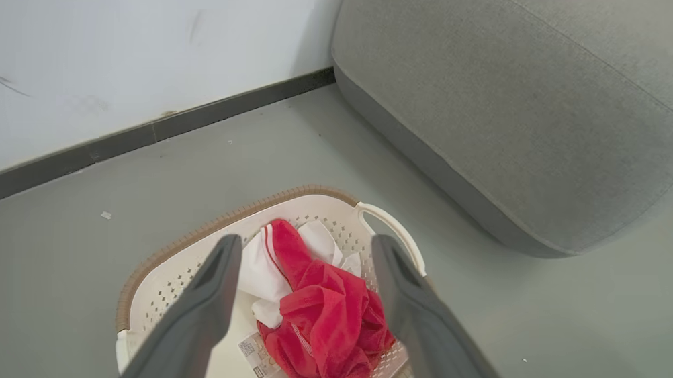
Of the spot at pixel (641, 172) and the spot at pixel (523, 309), the one farther from the camera is the spot at pixel (523, 309).
The spot at pixel (592, 3) lies at roughly 41 cm from the camera.
Of the spot at pixel (493, 81) and the spot at pixel (189, 172), the one with the larger depth is the spot at pixel (189, 172).
The spot at pixel (430, 220) has a depth from the camera of 62 cm.
The estimated distance from the spot at pixel (592, 3) to the spot at pixel (189, 172) is 62 cm.
